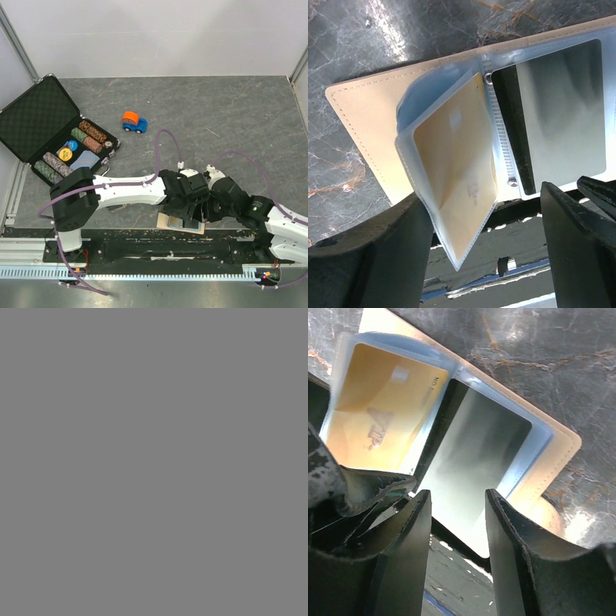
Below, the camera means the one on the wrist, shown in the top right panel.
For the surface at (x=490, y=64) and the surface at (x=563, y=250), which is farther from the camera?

the surface at (x=490, y=64)

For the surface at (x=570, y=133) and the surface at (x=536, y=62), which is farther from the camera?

the surface at (x=570, y=133)

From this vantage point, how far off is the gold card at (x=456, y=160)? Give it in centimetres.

12.7 centimeters

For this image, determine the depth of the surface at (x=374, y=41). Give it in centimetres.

13.4 centimeters

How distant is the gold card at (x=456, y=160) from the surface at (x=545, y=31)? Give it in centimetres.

7.5 centimeters

